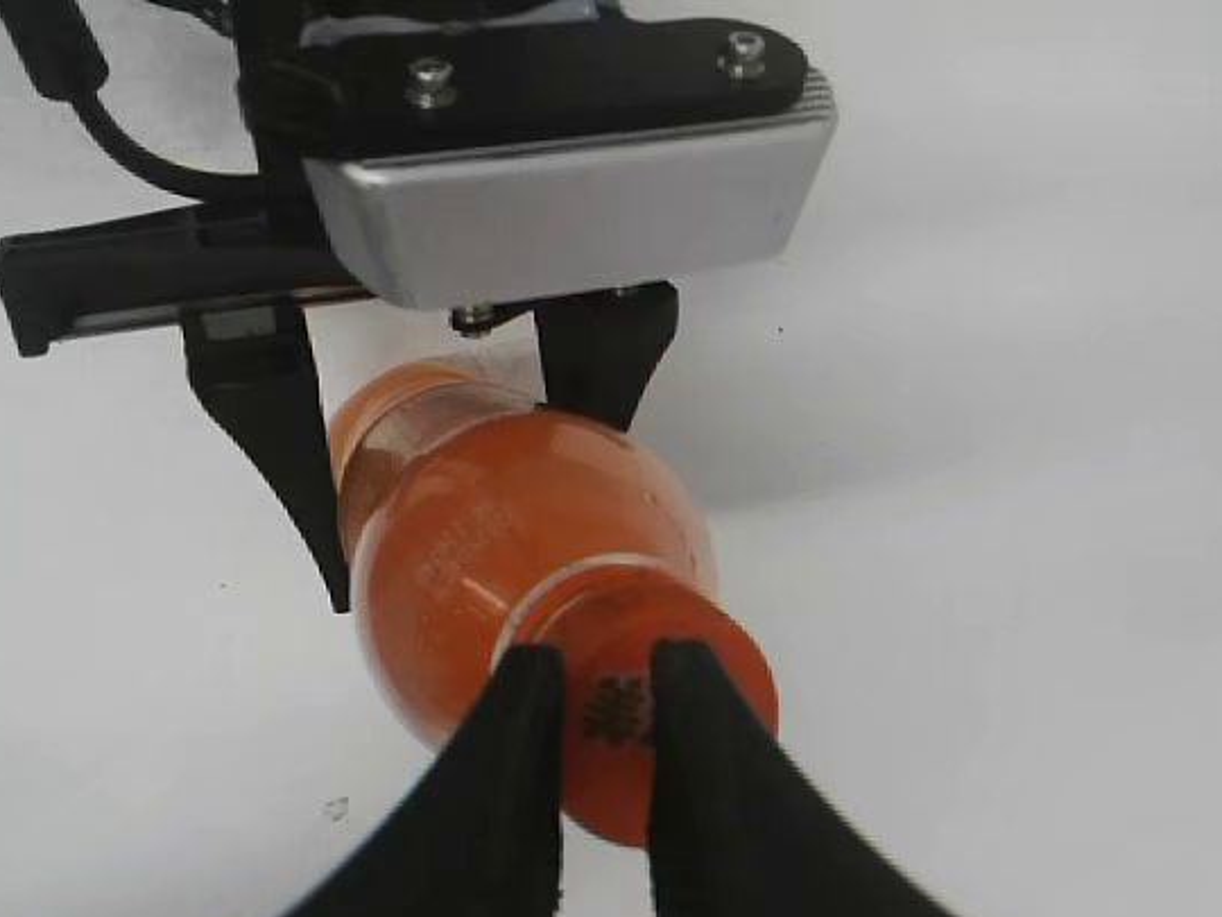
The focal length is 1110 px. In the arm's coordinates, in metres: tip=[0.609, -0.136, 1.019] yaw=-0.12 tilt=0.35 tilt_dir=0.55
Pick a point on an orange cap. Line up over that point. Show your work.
Orange cap: pixel (612, 616)
Going straight down, the gripper lands at: (614, 735)
Gap right in the image ≈ 0.002 m
Gap up in the image ≈ 0.011 m
Image right, in the arm's axes = (cos(yaw), sin(yaw)) = (cos(-0.12), sin(-0.12)) = (0.993, -0.120)
Image up, in the arm's axes = (-sin(yaw), cos(yaw)) = (0.120, 0.993)
Move = gap right · image right + gap up · image up = 0.002 · (0.993, -0.120) + 0.011 · (0.120, 0.993) = (0.003, 0.011) m
Target = tip + move = (0.609, -0.136) + (0.003, 0.011) = (0.612, -0.125) m
Length of the move = √(0.003² + 0.011²) = 0.011 m
Lined up before the move (within 0.02 m)? 0.011 < 0.02, so yes
